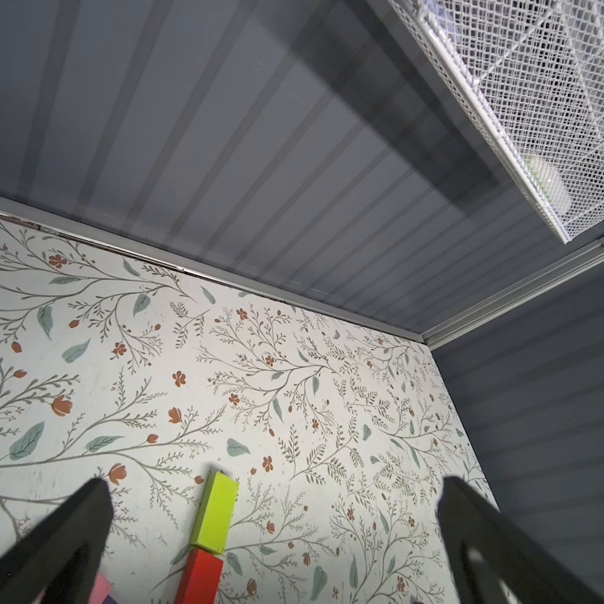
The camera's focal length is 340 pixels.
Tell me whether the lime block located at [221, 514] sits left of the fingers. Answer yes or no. Yes.
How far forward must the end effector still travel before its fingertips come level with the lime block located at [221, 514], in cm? 14.0 centimeters ahead.
